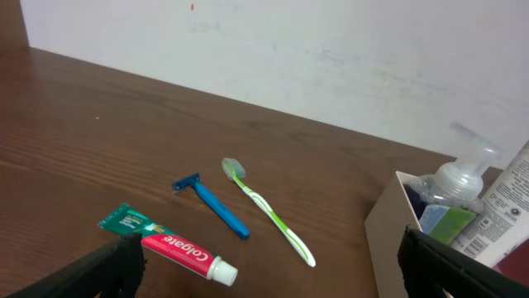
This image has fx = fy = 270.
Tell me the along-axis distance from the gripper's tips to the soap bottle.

around 6.3 in

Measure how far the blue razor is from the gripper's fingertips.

around 10.6 in

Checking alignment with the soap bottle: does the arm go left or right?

right

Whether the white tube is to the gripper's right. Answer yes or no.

yes

